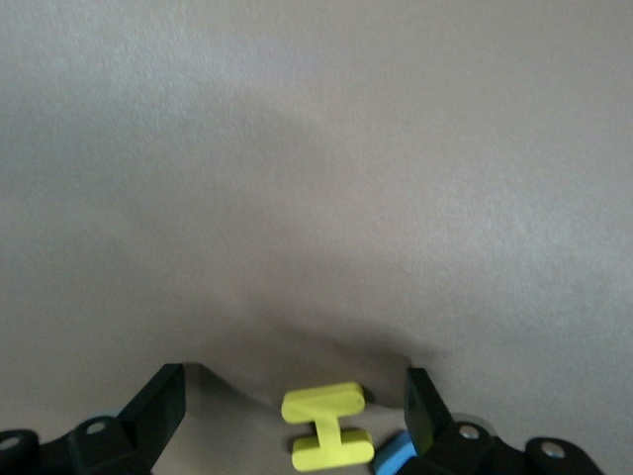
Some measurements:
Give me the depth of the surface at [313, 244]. 14.2 centimetres
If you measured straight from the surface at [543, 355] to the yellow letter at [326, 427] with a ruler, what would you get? 8.7 centimetres
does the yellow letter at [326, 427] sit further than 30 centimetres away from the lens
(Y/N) N
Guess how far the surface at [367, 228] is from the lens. 14.0 centimetres
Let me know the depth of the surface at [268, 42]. 13.2 centimetres
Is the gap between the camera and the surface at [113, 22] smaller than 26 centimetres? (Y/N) Y
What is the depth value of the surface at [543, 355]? 14.5 centimetres
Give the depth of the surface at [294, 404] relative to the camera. 14.3 centimetres
